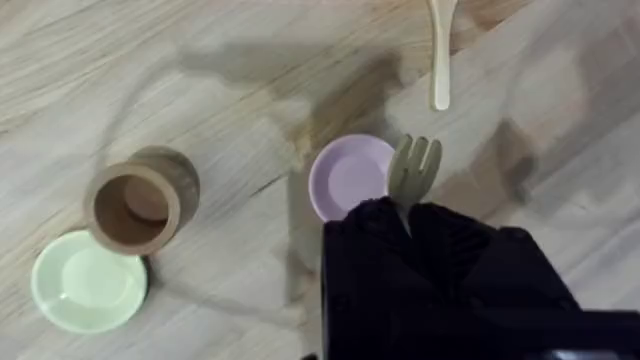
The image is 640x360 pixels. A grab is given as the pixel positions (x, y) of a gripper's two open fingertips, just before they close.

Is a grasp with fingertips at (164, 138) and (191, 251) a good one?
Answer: Yes

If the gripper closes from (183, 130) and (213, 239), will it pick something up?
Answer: No

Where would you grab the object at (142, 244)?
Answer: [[117, 149], [180, 249]]

